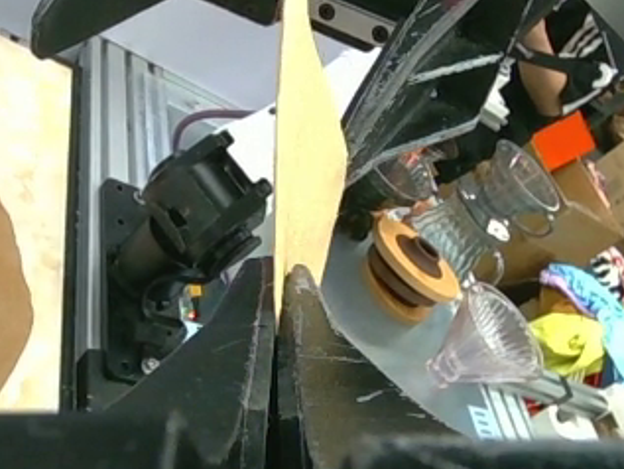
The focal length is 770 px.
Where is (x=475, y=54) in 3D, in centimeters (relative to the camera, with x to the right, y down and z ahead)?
(4.7, -5.2, 22.3)

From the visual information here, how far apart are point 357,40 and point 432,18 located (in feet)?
0.238

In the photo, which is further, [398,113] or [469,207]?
[469,207]

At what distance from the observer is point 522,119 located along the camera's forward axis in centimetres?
170.4

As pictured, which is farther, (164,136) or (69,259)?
(164,136)

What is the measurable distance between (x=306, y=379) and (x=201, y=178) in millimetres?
459

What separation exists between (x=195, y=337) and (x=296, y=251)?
4.1 cm

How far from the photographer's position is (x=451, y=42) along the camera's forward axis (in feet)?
0.731

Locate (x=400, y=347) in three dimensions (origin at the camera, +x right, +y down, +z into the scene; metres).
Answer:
(0.095, 0.121, 0.851)

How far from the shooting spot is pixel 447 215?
97.0 centimetres

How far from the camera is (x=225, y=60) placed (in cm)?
88.4

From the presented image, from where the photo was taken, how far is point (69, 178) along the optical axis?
0.660 meters

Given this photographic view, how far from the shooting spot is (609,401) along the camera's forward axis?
1089mm

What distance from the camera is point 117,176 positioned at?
699 mm

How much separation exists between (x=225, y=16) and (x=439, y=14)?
27.05 inches

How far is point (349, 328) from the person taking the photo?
810 mm

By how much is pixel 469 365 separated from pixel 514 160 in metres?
0.280

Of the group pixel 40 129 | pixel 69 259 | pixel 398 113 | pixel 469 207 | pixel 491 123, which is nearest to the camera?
pixel 398 113

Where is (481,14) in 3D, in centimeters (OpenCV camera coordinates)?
(5.0, -6.5, 22.5)

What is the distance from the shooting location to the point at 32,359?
20.78 inches

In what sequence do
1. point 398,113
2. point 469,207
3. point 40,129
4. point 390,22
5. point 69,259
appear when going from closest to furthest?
1. point 398,113
2. point 390,22
3. point 69,259
4. point 40,129
5. point 469,207

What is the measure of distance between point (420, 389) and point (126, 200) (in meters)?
0.371
